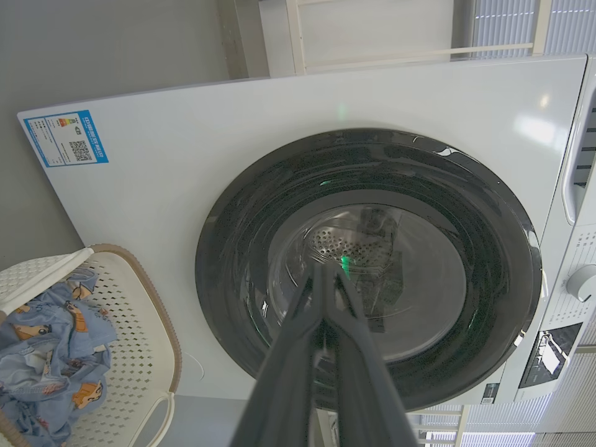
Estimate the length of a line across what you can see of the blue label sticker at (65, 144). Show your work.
Physical size ≈ 6.4 cm
Edges: (61, 113), (69, 165)
Apparent size = √((69 − 61)² + (165 − 113)²) = 53 px
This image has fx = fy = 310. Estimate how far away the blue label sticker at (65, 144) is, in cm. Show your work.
Distance from the camera = focal length × physical size / apparent size = 310 × 6.4 / 53 = 37.4 cm
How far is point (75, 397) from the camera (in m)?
0.371
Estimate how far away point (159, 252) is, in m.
0.435
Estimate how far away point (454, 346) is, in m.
0.459
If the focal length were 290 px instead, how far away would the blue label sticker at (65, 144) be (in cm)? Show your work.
Distance from the camera = focal length × physical size / apparent size = 290 × 6.4 / 53 = 35.0 cm
